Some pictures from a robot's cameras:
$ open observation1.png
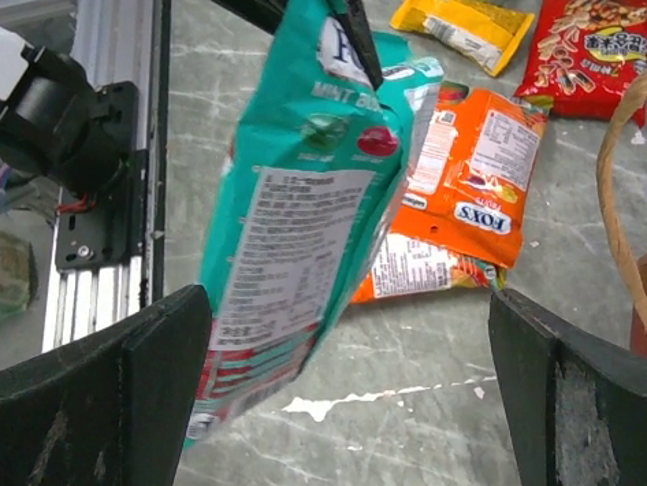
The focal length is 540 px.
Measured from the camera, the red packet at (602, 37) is 0.451 meters away.
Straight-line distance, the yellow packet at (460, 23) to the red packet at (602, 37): 0.128 meters.
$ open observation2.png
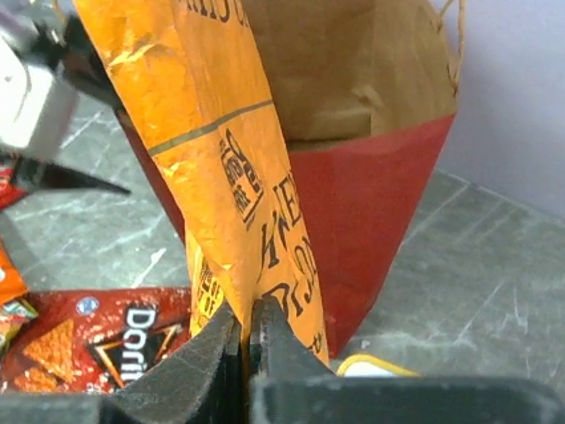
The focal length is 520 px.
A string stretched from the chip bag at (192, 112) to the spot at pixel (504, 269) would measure 0.575 meters.
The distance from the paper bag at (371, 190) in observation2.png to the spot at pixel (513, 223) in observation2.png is 0.324 meters.
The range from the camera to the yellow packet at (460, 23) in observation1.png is 0.493 meters.
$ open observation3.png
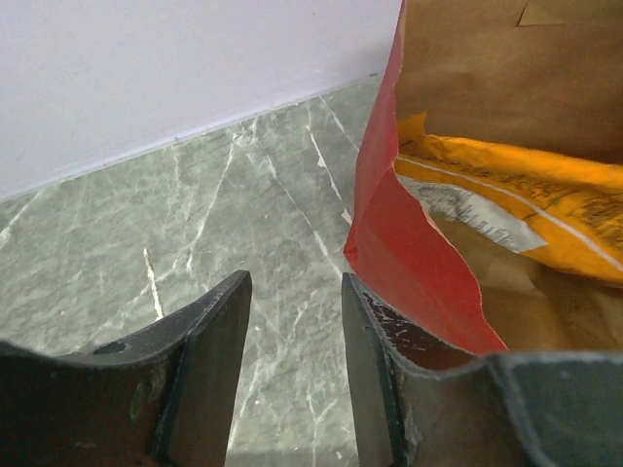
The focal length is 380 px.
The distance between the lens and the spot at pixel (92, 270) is 0.409 meters.
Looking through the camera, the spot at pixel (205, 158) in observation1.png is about 0.531 meters away.
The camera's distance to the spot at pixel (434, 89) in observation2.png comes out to 0.438 meters.
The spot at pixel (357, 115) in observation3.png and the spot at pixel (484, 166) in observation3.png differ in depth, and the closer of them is the spot at pixel (484, 166) in observation3.png.
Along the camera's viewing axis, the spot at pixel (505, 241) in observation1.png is 0.395 meters out.
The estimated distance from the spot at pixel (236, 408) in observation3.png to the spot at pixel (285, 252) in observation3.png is 0.161 meters.
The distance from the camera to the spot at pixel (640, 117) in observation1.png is 0.431 meters.
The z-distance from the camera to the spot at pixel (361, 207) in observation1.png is 0.179 meters.
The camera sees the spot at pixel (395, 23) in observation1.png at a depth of 0.535 meters.
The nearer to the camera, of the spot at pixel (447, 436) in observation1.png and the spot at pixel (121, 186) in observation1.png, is the spot at pixel (447, 436) in observation1.png.
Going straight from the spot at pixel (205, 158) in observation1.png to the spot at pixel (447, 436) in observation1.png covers 0.334 meters.
